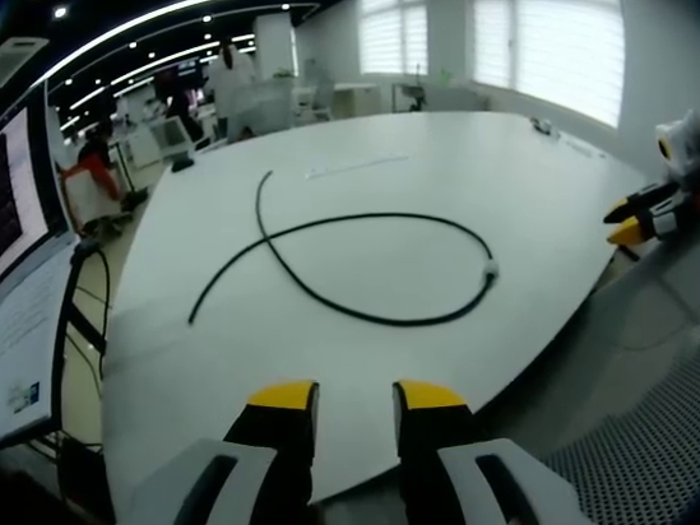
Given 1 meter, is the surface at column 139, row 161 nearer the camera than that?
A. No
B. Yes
A. No
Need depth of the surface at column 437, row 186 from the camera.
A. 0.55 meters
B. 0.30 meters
A. 0.55 meters
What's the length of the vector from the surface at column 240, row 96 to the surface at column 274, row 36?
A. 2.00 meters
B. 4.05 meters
B. 4.05 meters
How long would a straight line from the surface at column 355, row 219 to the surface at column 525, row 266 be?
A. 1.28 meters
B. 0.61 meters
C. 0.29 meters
C. 0.29 meters
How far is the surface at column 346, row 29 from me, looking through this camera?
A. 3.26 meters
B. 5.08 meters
A. 3.26 meters
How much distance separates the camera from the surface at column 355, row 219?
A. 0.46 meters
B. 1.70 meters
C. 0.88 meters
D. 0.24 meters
A. 0.46 meters
